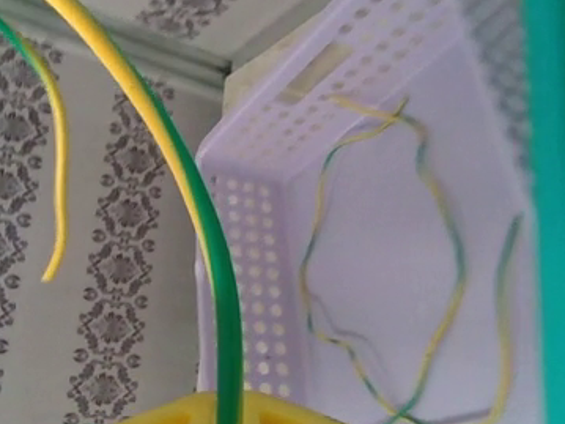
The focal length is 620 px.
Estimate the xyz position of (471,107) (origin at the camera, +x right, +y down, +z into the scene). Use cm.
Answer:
(11.2, -6.2, 37.7)

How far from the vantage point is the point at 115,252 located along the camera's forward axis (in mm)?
632

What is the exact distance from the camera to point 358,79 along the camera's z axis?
1.404 feet

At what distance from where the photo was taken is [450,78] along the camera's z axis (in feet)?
1.296

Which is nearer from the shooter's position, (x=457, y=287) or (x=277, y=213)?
(x=457, y=287)

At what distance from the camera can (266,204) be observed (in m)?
0.509

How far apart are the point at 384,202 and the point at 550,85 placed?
210mm

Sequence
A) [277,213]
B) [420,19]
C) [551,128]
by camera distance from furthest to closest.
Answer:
[277,213] → [420,19] → [551,128]

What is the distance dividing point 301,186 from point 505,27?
0.729ft

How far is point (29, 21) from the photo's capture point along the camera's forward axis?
2.000ft

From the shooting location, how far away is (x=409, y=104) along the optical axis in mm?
421

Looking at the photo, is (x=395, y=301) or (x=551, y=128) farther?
(x=395, y=301)

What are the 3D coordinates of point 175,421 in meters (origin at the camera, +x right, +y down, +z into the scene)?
(-0.014, 0.027, 0.081)

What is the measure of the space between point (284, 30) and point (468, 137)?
0.978 ft

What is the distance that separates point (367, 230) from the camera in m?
0.432

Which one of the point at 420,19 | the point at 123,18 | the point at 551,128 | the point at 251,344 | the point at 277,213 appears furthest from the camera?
the point at 123,18

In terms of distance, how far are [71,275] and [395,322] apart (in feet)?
1.141

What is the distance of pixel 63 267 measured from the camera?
598 millimetres

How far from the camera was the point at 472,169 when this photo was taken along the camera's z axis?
1.206ft

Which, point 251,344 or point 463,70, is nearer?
point 463,70

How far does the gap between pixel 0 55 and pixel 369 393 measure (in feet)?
1.552

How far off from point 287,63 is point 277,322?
0.187 m

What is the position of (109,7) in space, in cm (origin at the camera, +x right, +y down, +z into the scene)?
(-18.0, -21.3, 62.4)
